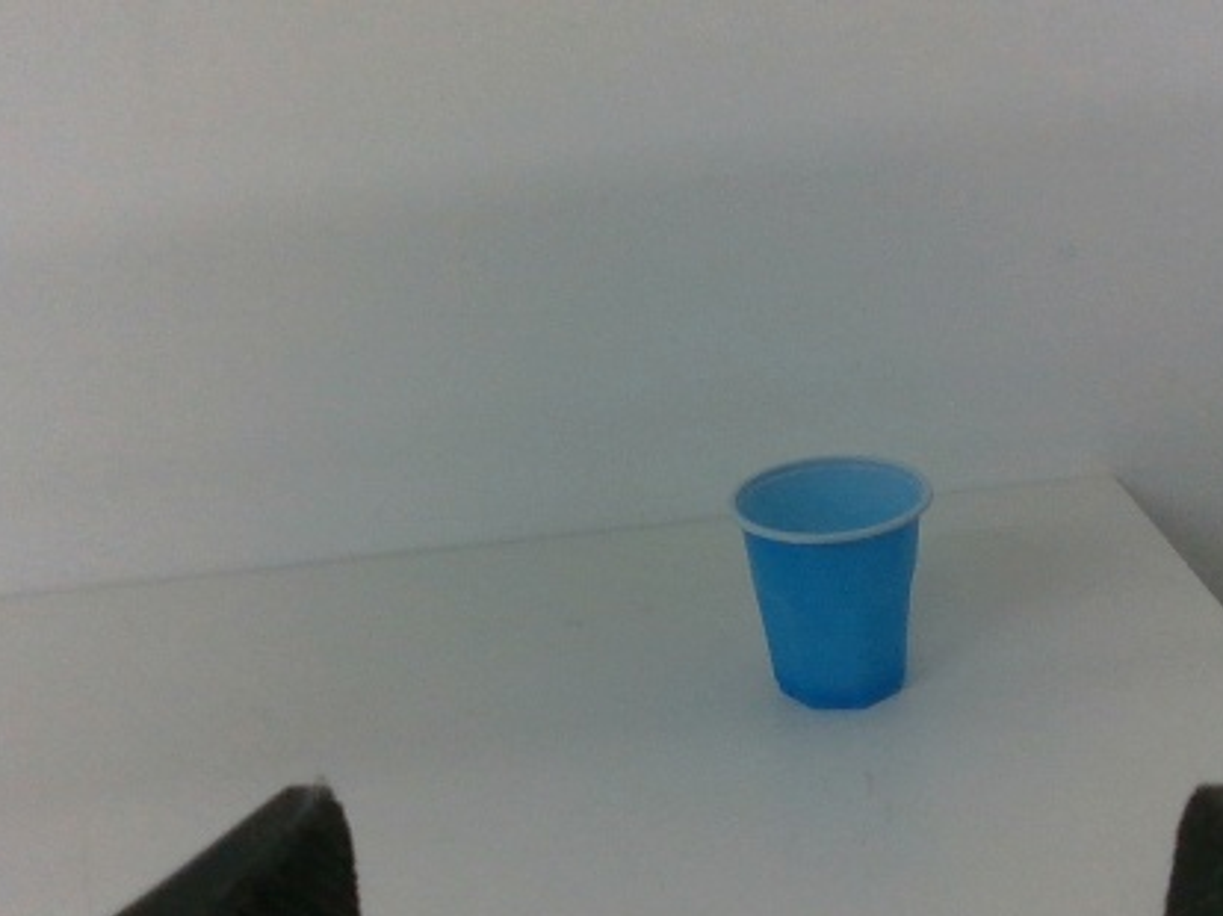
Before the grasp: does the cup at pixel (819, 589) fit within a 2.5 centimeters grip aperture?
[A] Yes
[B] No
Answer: [B] No
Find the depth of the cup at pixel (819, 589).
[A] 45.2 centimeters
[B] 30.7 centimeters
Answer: [A] 45.2 centimeters
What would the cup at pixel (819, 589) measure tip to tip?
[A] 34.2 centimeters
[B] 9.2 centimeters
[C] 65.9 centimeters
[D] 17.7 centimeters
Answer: [B] 9.2 centimeters
